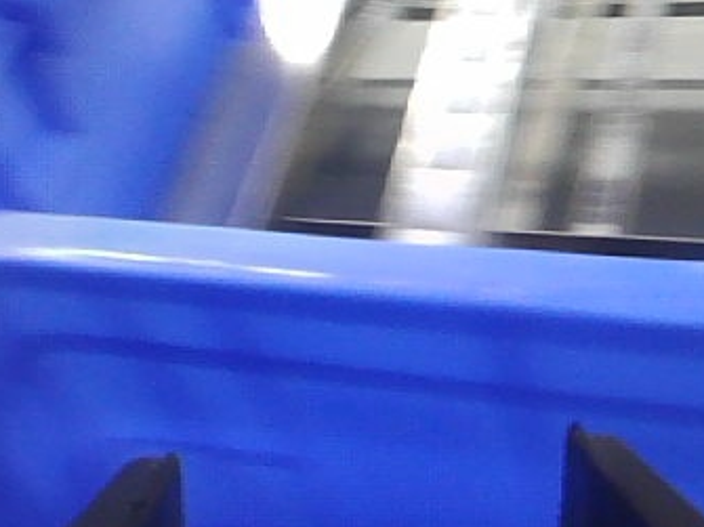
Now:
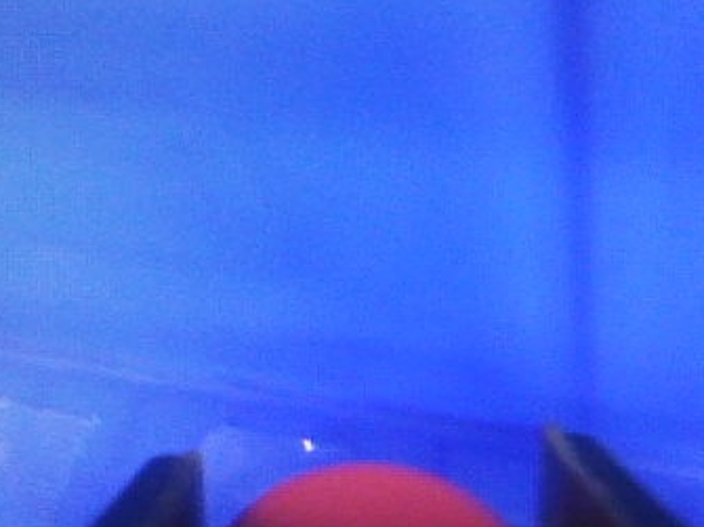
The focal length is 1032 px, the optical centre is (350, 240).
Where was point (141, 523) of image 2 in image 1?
on the gripper
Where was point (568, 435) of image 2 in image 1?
on the gripper
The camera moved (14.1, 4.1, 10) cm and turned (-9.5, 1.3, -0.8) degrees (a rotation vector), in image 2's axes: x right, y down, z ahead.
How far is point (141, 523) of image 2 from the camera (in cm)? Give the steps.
Match in image 1: it moves with the camera, so can't triangulate
Depth ≈ 9.4 cm
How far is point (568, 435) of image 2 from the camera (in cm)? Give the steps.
Match in image 1: it moves with the camera, so can't triangulate
Depth ≈ 11.3 cm
